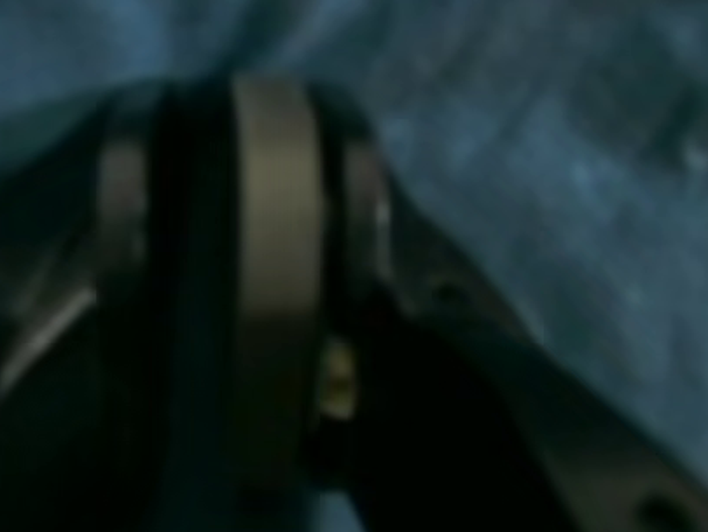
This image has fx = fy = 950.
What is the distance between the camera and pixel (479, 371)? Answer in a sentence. Pixel (479, 371) has a depth from the camera of 77 millimeters.
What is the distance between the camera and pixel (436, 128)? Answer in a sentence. Pixel (436, 128) has a depth from the camera of 123 millimeters.
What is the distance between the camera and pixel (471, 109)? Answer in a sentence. Pixel (471, 109) has a depth from the camera of 125 millimeters.
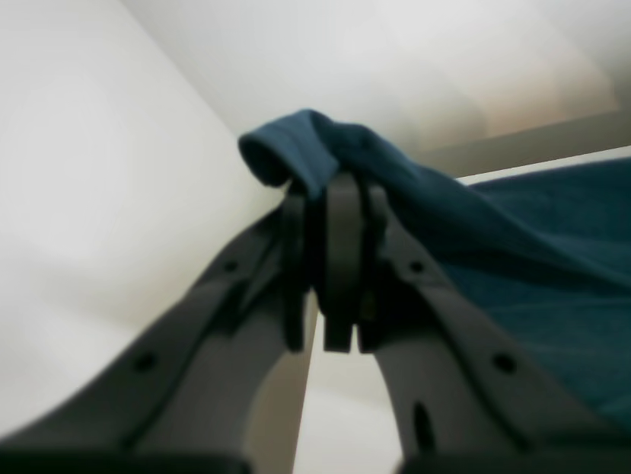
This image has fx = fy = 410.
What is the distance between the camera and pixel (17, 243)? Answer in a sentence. Pixel (17, 243) has a depth from the camera of 412 millimeters.
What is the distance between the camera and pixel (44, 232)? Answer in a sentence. Pixel (44, 232) has a depth from the camera of 434 millimeters.
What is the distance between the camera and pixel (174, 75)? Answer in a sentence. Pixel (174, 75) has a depth from the camera of 592 millimeters.
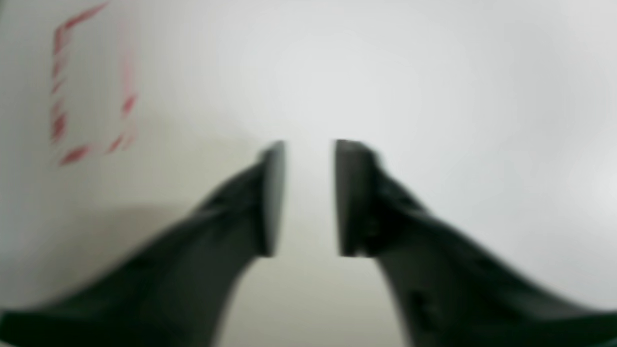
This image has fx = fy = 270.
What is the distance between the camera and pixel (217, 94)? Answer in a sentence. Pixel (217, 94) has a depth from the camera of 258 millimeters.
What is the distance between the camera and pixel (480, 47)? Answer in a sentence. Pixel (480, 47) has a depth from the camera of 222 millimeters.
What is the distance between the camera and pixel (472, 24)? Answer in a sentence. Pixel (472, 24) has a depth from the camera of 226 millimeters.
